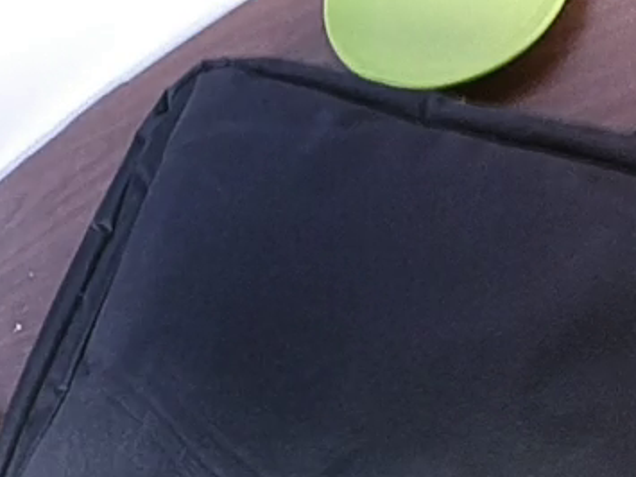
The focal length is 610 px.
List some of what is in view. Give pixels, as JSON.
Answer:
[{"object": "black fabric", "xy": [430, 363]}]

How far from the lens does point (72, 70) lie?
495 millimetres

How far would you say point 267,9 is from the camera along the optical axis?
1.337 feet

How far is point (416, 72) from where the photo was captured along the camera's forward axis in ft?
1.007

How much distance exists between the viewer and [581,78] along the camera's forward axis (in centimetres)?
26.7

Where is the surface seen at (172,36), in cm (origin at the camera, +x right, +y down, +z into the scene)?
(-11.7, -16.4, 46.8)

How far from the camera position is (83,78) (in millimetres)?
506

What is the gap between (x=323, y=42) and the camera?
0.367m

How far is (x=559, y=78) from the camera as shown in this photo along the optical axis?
273mm

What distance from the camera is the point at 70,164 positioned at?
505 mm
